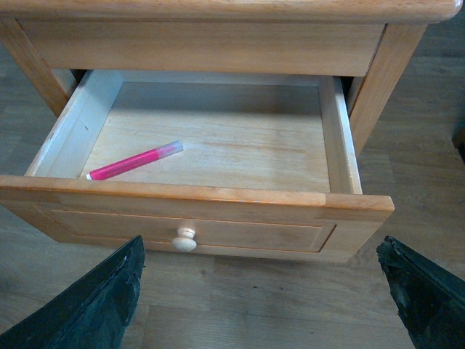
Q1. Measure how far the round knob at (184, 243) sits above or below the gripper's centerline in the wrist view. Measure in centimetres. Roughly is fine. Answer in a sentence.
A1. Offset is 13 centimeters down.

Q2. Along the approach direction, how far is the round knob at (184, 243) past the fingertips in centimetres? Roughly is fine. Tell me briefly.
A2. Roughly 14 centimeters.

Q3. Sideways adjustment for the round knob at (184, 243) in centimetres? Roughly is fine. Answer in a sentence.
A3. My estimate is 6 centimeters to the left.

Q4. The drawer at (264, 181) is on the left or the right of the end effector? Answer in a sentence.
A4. The answer is right.

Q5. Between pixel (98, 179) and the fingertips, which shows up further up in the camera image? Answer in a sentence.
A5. In the camera image, pixel (98, 179) appears further up.

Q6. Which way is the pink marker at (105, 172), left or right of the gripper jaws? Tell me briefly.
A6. The pink marker at (105, 172)? left.

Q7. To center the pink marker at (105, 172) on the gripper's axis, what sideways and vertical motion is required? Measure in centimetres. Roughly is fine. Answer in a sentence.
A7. Move 18 centimeters to the left and 11 centimeters down.

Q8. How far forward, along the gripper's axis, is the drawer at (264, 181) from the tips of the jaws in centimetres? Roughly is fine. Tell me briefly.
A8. Approx. 25 centimeters.

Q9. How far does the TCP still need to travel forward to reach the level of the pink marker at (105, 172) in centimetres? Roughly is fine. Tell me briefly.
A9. 26 centimeters more.

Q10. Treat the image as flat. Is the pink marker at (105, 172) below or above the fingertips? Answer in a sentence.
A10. The pink marker at (105, 172) appears above the fingertips in the image.

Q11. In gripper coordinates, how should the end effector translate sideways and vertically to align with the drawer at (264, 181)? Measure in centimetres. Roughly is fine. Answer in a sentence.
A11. To center the drawer at (264, 181) on the tool axis, the gripper moves 3 centimeters to the right and 12 centimeters down.

